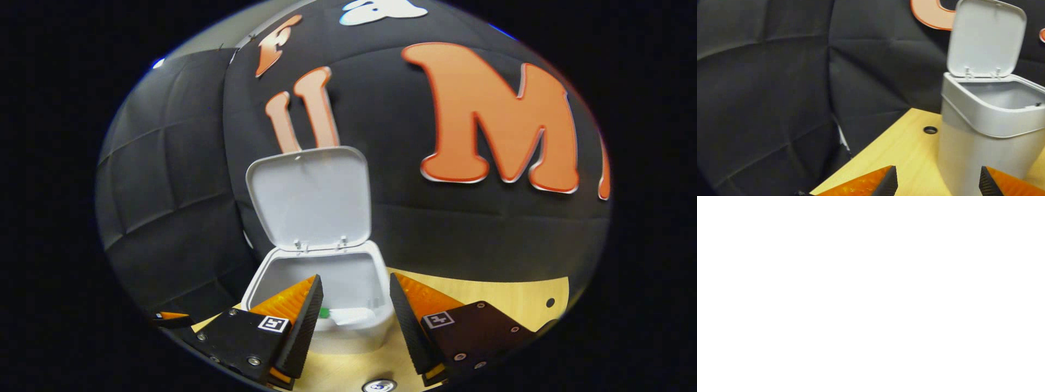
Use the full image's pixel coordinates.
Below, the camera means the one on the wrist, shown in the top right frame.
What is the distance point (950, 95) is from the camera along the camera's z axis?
0.32m

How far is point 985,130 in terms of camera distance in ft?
0.70

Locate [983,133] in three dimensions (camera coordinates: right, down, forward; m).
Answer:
(0.162, 0.065, 0.217)

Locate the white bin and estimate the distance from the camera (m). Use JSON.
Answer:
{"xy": [990, 134], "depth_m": 0.209}

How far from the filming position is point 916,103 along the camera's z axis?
76.4 centimetres

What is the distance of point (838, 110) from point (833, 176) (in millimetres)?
445

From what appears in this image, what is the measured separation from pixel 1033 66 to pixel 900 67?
492 millimetres

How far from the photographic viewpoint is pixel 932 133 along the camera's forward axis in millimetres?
623

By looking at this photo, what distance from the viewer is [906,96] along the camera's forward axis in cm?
76.5

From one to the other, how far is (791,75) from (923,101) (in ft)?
1.81

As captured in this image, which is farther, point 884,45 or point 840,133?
point 840,133

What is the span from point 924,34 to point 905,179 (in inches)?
21.46

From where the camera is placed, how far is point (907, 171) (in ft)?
1.50

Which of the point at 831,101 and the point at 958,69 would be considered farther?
the point at 831,101

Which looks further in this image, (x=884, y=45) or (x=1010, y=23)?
(x=884, y=45)

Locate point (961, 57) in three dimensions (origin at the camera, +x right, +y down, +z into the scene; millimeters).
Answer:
(199, -104, 345)

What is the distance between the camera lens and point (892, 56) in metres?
0.67

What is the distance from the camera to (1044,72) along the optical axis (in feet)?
1.11
